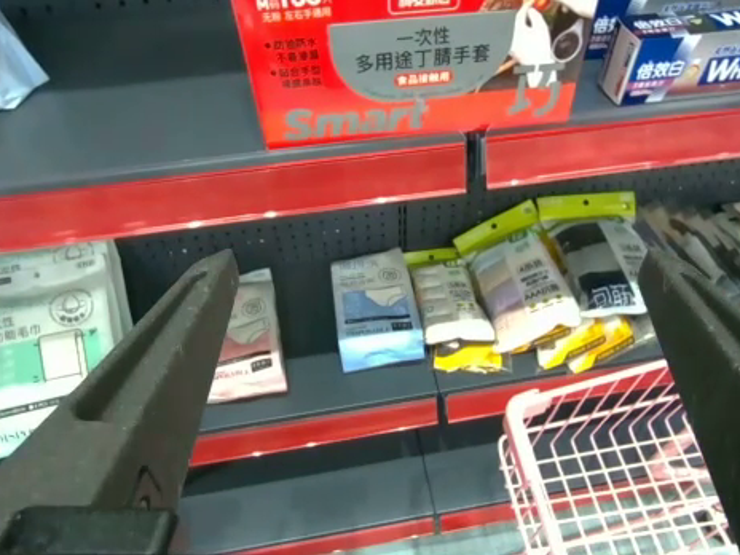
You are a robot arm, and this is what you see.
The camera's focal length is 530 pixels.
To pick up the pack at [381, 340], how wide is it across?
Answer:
111 mm
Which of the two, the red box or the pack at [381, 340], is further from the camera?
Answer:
The pack
